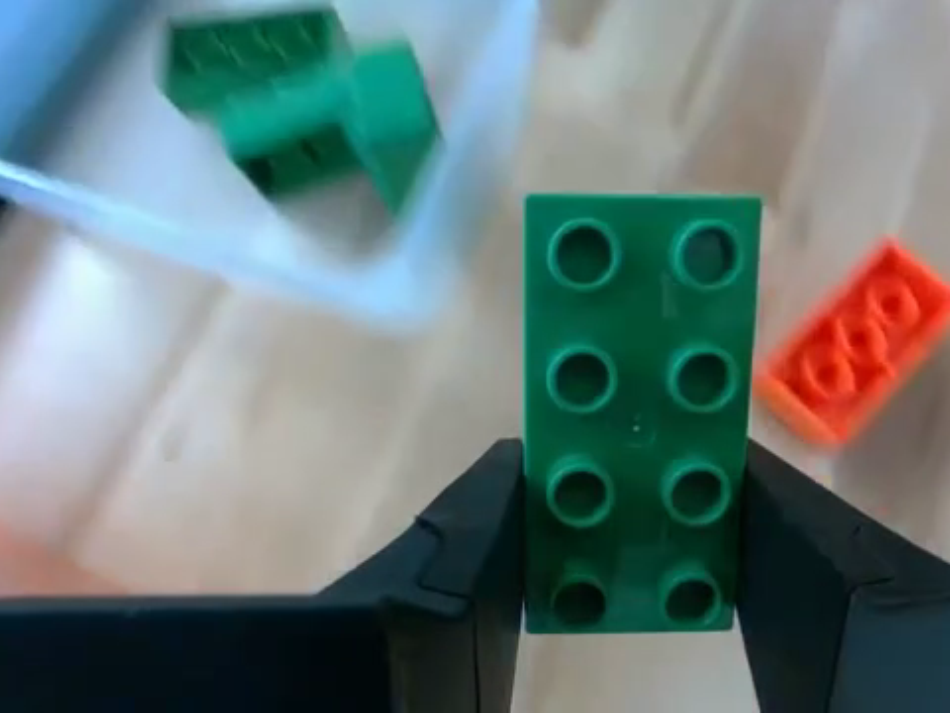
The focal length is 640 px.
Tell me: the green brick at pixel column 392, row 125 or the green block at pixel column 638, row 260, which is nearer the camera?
the green block

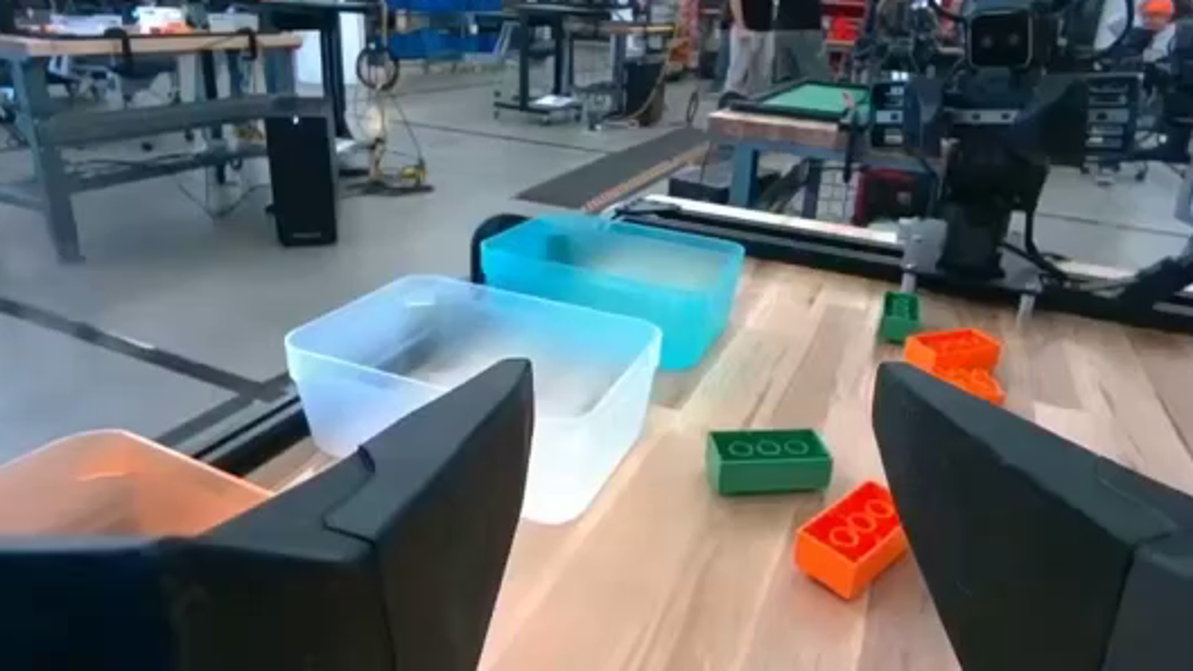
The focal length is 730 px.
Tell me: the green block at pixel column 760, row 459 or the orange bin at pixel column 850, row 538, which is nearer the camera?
the orange bin

